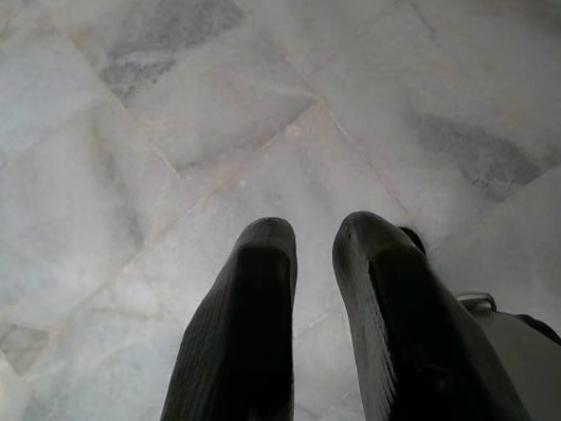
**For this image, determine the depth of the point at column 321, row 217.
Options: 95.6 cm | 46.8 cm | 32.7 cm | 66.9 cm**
66.9 cm

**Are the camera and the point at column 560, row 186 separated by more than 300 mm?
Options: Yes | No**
Yes

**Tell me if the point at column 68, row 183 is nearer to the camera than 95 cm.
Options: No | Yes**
Yes

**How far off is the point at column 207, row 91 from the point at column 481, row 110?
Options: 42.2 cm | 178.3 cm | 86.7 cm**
42.2 cm

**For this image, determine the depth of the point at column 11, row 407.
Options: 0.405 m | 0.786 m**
0.786 m

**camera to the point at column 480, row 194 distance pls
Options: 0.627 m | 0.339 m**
0.627 m

